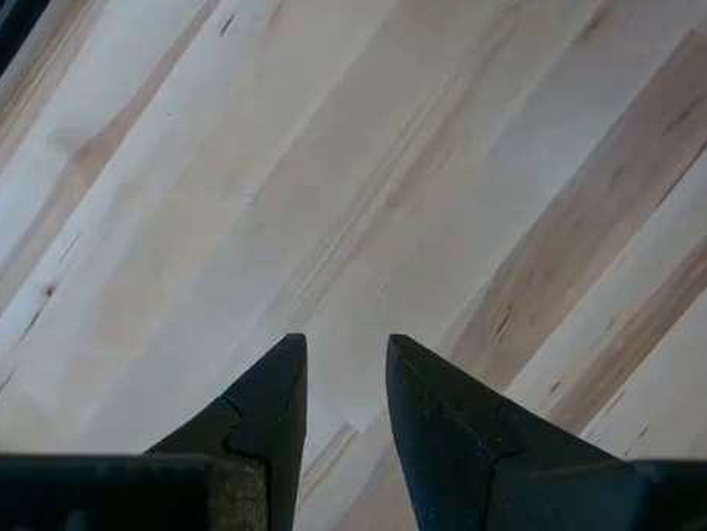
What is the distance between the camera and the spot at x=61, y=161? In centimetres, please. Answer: around 30.1cm
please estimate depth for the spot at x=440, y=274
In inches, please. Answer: around 11.2in
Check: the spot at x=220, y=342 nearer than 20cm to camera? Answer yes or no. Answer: no
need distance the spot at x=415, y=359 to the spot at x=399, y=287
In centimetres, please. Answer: around 19.5cm
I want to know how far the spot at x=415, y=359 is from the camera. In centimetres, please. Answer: around 9.3cm
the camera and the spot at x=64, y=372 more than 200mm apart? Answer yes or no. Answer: yes
